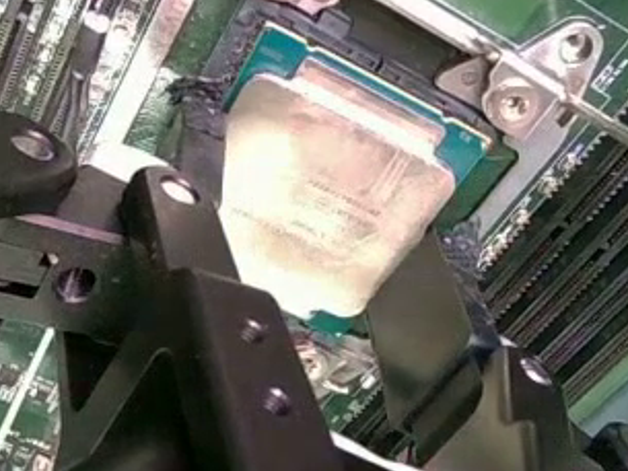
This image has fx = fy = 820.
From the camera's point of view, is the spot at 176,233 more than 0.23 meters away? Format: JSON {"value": false}
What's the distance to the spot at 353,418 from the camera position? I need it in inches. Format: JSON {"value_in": 7.6}
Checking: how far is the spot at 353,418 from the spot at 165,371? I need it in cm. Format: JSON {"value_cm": 11.4}
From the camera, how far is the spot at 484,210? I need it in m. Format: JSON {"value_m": 0.161}
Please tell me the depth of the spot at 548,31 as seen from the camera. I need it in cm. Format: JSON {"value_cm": 14.2}
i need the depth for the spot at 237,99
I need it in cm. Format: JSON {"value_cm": 13.9}
